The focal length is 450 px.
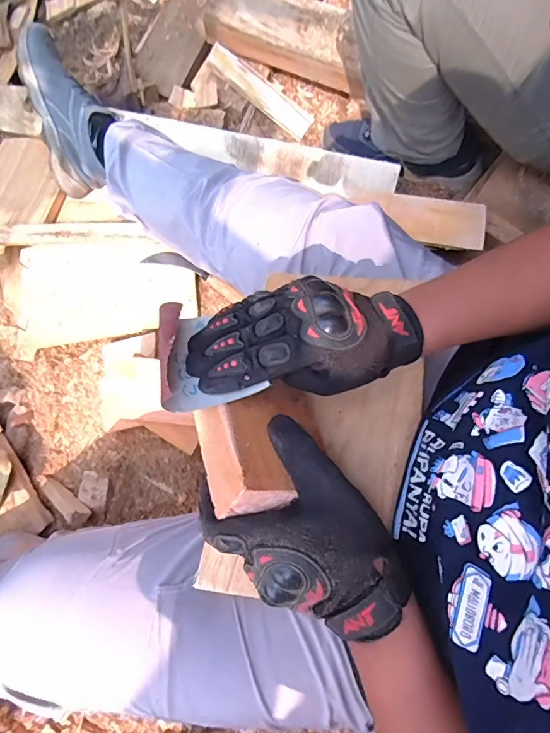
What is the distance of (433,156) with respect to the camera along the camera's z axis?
760 millimetres

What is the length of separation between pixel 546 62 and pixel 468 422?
1.447 feet

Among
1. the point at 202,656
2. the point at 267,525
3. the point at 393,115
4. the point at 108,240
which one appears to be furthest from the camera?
the point at 108,240

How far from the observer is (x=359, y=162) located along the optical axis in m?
0.779

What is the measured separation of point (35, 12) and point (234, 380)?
4.421ft

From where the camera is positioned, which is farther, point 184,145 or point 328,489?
point 184,145

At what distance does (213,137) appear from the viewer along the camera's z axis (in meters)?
0.839

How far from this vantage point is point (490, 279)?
1.255 ft

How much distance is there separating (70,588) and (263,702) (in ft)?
0.609

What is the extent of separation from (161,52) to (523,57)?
0.755 metres

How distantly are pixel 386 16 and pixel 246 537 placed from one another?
1.772 feet

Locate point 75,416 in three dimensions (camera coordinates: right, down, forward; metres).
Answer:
(-0.362, 0.090, 0.810)

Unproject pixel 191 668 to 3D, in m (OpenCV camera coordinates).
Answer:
(-0.067, 0.244, 0.360)

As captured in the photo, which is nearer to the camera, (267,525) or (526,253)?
(267,525)

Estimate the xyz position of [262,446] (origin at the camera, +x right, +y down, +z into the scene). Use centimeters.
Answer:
(-0.9, 5.9, 32.8)

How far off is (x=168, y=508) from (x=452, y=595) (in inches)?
21.29

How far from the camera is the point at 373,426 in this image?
42.8cm

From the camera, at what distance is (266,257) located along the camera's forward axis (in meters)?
0.580

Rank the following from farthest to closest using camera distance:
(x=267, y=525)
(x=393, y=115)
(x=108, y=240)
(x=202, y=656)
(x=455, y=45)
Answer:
1. (x=108, y=240)
2. (x=393, y=115)
3. (x=455, y=45)
4. (x=202, y=656)
5. (x=267, y=525)

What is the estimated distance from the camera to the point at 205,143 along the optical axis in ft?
2.779

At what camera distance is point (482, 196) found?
0.742m

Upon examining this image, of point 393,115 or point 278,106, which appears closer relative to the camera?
point 393,115

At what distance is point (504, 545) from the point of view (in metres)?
0.282
